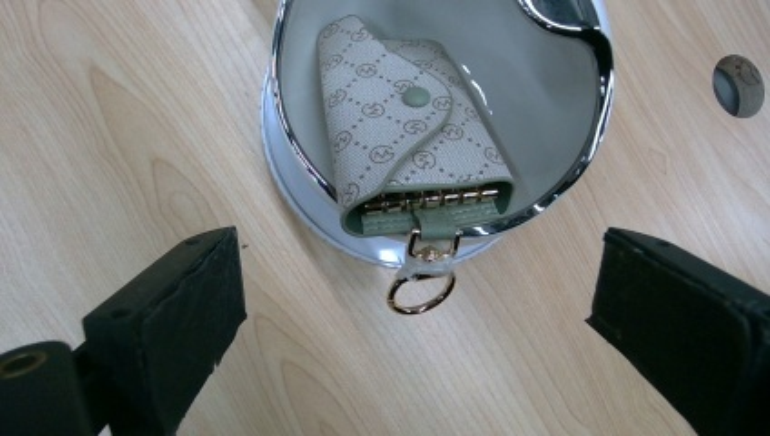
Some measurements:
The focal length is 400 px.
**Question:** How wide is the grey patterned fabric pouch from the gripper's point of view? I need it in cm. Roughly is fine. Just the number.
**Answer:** 6

